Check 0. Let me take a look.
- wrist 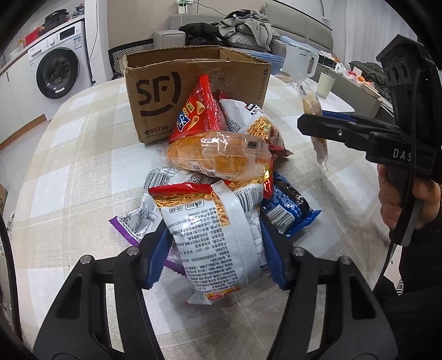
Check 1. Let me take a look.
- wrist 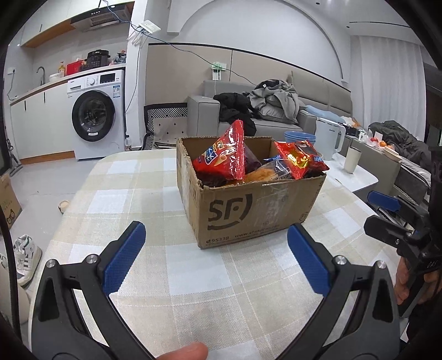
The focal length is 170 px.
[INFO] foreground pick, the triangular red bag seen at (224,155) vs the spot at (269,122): The triangular red bag seen at (224,155).
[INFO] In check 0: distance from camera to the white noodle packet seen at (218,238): 10 cm.
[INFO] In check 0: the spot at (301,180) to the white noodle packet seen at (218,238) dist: 22 cm.
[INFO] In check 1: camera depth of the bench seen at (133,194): 40 cm.
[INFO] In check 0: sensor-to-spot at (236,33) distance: 163 cm.
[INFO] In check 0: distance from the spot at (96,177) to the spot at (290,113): 47 cm.
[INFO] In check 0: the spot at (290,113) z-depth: 41 cm.
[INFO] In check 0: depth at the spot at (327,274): 6 cm.
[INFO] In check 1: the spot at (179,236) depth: 30 cm.
